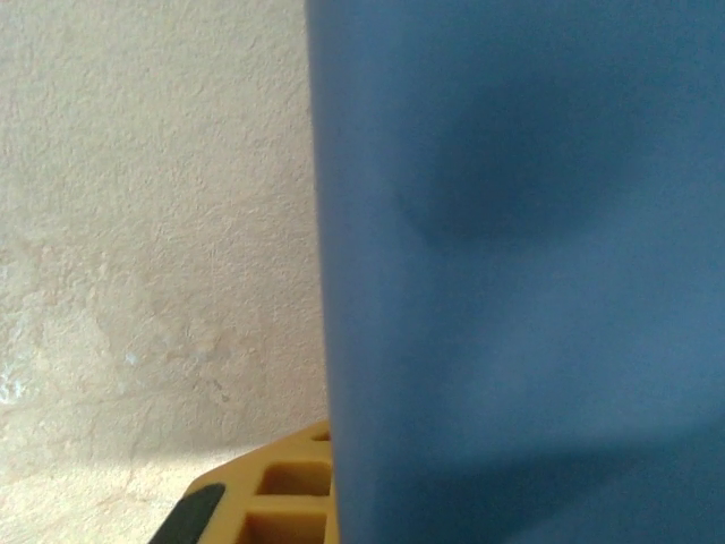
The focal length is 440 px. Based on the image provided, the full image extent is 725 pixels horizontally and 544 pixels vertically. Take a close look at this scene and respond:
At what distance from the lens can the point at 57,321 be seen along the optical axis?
10.1 cm

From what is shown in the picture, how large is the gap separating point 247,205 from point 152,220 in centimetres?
2.2

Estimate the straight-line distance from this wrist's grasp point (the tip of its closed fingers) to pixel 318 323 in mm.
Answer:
26

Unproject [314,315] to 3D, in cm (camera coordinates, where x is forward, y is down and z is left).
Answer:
(10.3, 1.1, 1.0)

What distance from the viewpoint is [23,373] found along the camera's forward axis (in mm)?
103

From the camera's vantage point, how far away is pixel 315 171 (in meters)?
0.098

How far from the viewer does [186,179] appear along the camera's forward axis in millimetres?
97

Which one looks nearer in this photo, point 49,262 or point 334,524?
point 334,524

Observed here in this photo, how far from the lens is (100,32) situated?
9.2 centimetres

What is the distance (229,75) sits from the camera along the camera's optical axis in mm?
94

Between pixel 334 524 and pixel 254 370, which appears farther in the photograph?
pixel 254 370

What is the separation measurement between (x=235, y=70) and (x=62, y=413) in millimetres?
90

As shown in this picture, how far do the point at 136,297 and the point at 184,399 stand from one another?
2.7 centimetres

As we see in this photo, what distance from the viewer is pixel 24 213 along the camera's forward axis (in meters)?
0.097

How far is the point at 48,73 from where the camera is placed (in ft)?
0.305

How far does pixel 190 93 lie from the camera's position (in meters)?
0.094

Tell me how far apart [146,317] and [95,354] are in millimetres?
15

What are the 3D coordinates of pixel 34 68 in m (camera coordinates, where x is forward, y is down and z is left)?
(0.093, -0.043, 0.069)

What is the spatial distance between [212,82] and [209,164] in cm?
1.7

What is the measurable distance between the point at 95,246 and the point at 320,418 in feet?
0.215

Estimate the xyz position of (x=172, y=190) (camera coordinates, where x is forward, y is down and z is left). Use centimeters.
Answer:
(9.7, -1.7, 4.1)

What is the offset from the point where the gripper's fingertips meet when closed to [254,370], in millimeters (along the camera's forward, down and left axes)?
(11, -10, 25)

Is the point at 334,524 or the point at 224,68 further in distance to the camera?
the point at 224,68
